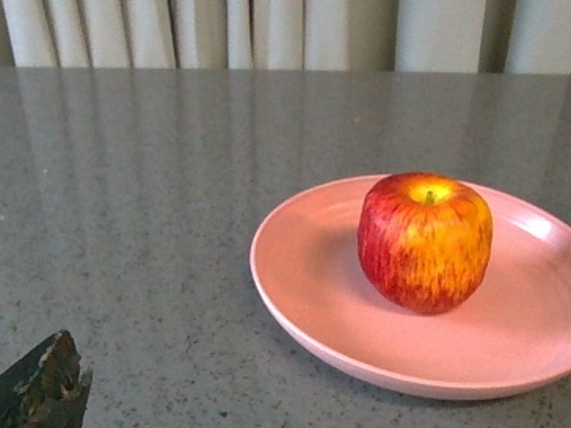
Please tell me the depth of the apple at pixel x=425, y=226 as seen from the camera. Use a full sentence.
Seen from the camera, the apple at pixel x=425, y=226 lies at a depth of 0.305 meters.

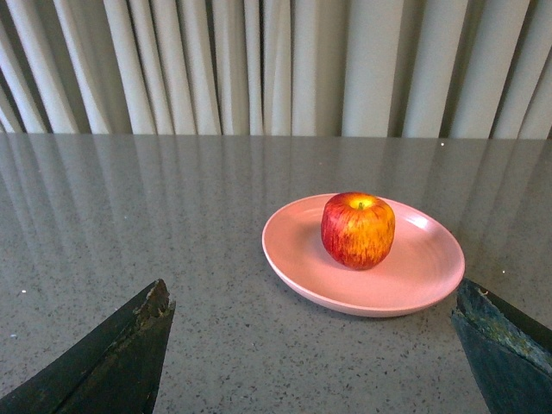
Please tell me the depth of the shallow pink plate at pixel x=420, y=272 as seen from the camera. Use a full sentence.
Seen from the camera, the shallow pink plate at pixel x=420, y=272 lies at a depth of 0.334 meters.

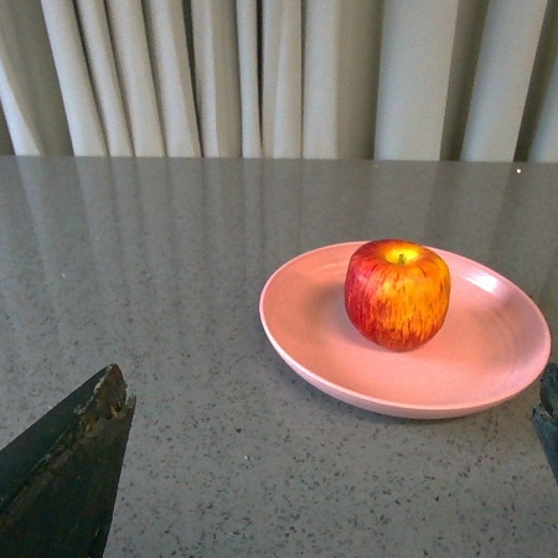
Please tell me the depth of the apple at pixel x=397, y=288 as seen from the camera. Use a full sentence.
Seen from the camera, the apple at pixel x=397, y=288 lies at a depth of 0.306 meters.

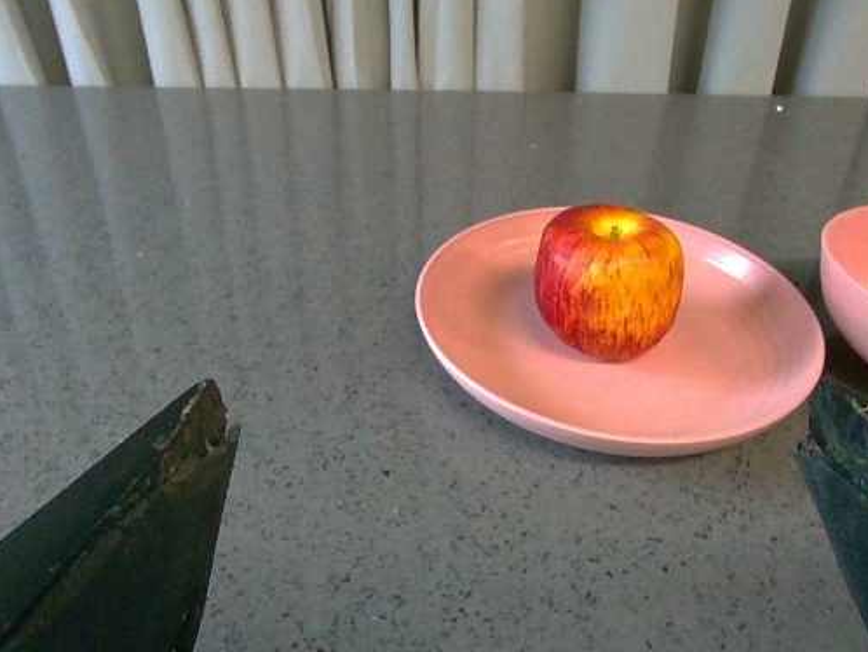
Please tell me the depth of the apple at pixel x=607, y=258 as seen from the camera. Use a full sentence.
Seen from the camera, the apple at pixel x=607, y=258 lies at a depth of 0.308 meters.

